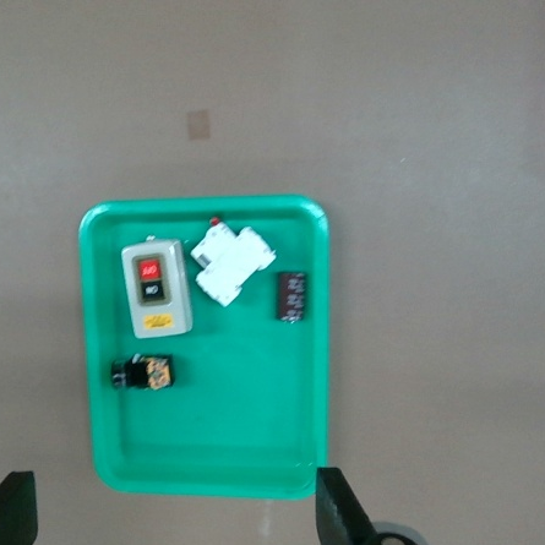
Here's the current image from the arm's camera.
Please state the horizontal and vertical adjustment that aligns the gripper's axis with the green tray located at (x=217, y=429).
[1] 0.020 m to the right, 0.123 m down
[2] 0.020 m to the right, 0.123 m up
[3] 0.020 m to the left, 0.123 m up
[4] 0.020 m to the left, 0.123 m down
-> [1]
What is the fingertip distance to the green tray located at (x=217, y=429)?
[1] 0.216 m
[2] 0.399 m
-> [2]
